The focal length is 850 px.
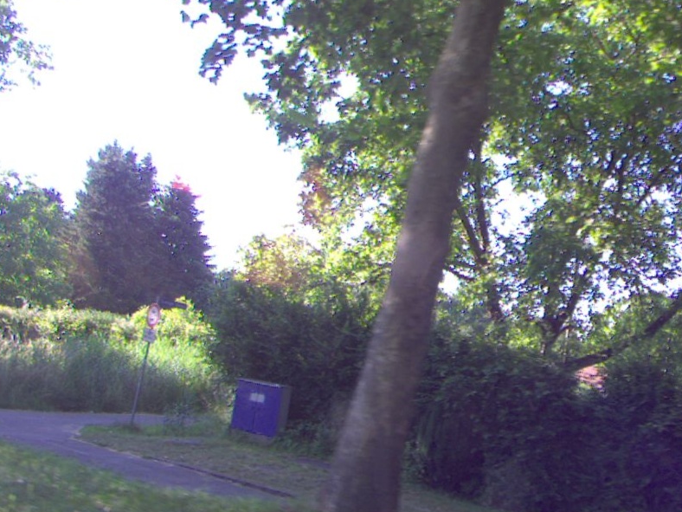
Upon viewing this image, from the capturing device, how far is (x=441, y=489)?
17163mm

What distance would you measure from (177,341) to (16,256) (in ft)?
74.6

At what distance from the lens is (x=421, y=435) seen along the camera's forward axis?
17.3m

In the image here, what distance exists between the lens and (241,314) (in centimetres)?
2143

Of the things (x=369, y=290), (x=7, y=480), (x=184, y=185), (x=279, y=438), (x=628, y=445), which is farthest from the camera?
(x=184, y=185)

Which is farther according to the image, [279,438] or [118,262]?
[118,262]

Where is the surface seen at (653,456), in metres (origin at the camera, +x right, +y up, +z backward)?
(5.66, -3.47, -14.62)

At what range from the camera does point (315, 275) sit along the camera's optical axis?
2341cm

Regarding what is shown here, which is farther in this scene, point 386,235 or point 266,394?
point 386,235

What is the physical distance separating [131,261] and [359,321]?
181 feet

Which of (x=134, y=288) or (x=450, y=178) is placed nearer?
(x=450, y=178)

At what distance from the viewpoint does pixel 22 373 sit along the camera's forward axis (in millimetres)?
25881

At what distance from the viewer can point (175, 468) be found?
15959 mm

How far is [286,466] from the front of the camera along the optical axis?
16.6 meters

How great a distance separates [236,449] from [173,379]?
10.8 m

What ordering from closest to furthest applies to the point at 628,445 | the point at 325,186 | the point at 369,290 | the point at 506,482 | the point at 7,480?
the point at 7,480 < the point at 628,445 < the point at 506,482 < the point at 325,186 < the point at 369,290

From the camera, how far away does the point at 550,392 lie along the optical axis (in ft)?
50.8

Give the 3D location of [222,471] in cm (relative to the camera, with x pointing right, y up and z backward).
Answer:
(-208, -370, -1560)

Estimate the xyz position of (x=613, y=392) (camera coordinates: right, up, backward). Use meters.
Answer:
(5.06, -2.41, -15.29)

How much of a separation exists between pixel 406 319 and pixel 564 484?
10.3 meters

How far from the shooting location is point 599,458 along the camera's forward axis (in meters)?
15.2

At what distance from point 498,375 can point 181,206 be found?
59.6 metres

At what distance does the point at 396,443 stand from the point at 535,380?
9.76 meters
